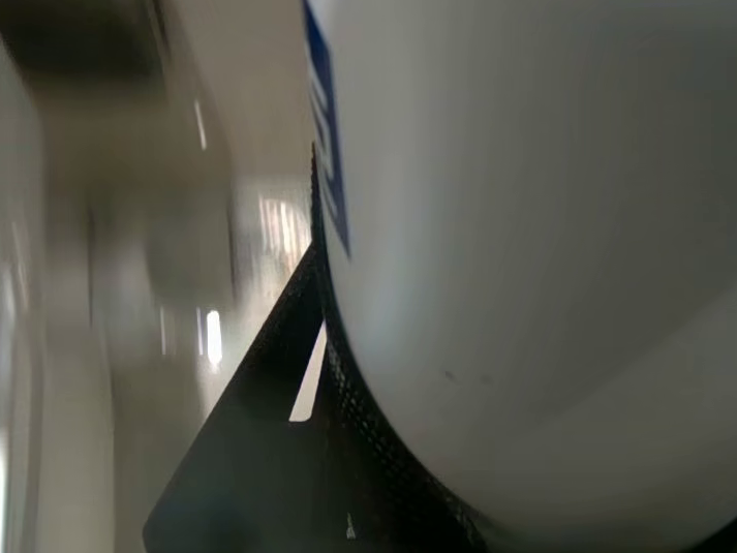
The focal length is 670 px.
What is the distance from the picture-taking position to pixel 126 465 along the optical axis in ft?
2.488

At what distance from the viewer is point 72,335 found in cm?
80.0

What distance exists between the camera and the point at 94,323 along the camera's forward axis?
0.821 m

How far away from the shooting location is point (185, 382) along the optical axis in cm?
80.1

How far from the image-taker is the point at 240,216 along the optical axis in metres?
0.886

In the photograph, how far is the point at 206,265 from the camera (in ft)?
2.817

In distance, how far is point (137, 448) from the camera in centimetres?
76.7

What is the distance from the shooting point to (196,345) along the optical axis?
2.684 ft

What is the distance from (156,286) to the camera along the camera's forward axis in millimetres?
843
